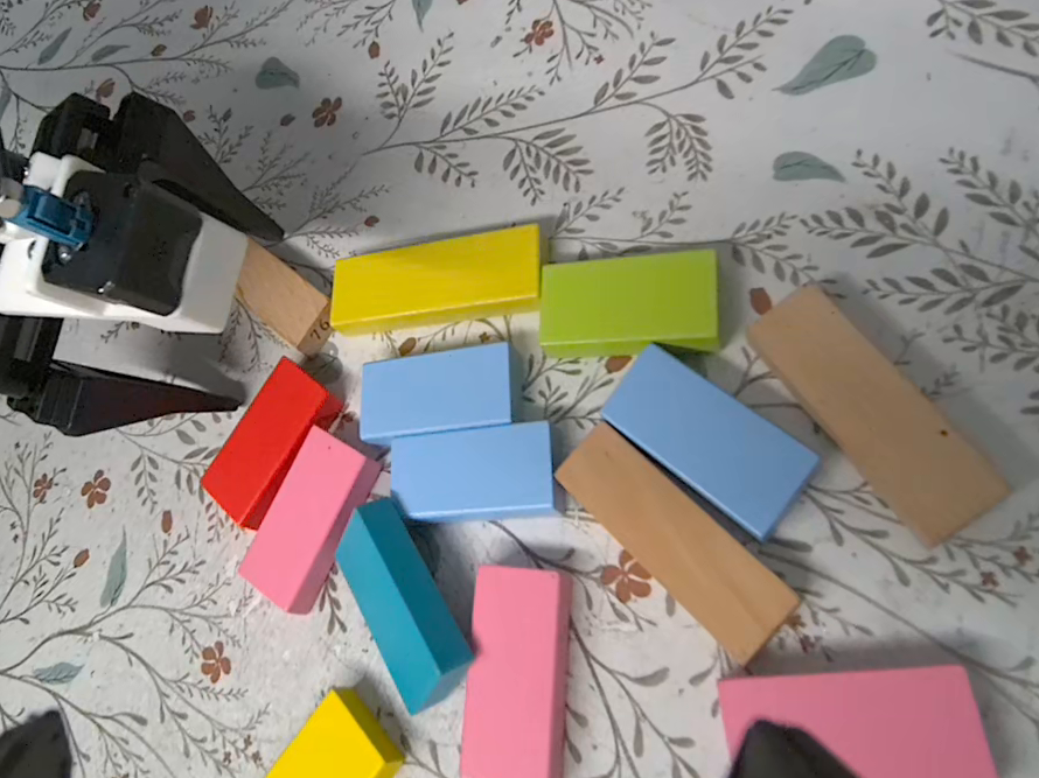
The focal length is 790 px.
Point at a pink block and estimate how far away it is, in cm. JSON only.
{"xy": [520, 618], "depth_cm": 25.0}
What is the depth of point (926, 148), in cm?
25.9
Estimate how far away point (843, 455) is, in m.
0.239
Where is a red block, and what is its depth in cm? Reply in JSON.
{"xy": [294, 405], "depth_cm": 31.8}
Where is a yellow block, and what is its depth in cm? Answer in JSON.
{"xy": [333, 769], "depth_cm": 25.9}
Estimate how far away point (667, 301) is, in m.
0.265
